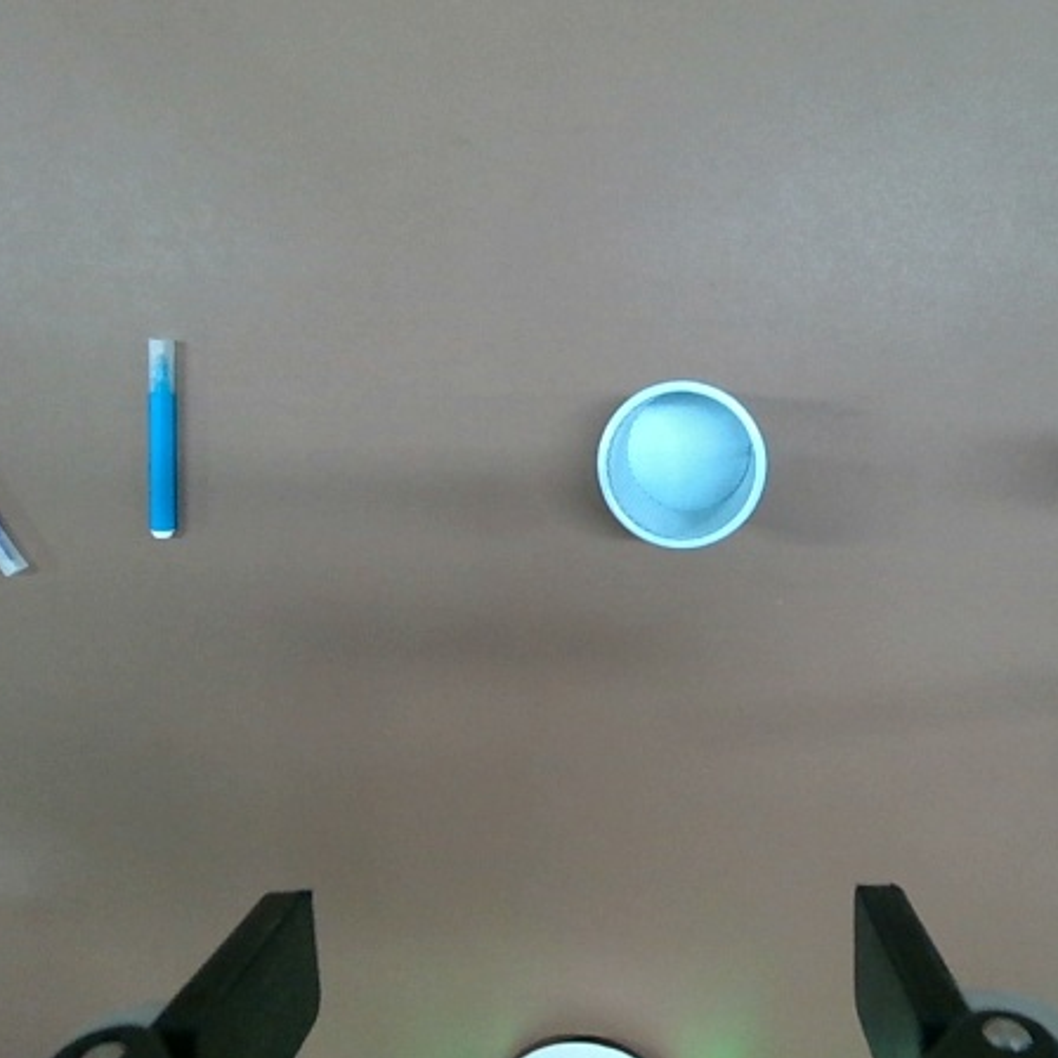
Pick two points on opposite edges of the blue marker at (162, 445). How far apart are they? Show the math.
Real size ≈ 12.9 cm
Opposite edges: (162, 341), (162, 537)
Size in the image = 537 − 341 = 196 px
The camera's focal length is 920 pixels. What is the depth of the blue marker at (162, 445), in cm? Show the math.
Distance from the camera = focal length × real size ÷ size in the image = 920 × 12.9 ÷ 196 = 60.6 cm
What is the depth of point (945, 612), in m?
0.59
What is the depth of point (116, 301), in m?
0.59
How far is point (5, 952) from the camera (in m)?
0.72
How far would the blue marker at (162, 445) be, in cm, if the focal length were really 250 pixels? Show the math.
Distance from the camera = focal length × real size ÷ size in the image = 250 × 12.9 ÷ 196 = 16.5 cm
